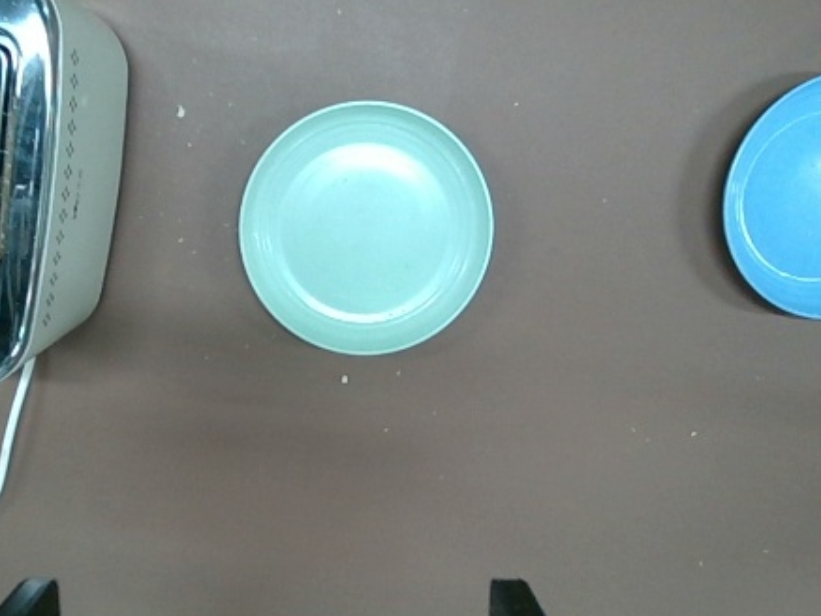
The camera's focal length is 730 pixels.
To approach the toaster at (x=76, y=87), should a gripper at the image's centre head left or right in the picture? left
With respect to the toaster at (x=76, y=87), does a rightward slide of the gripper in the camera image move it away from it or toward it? away from it
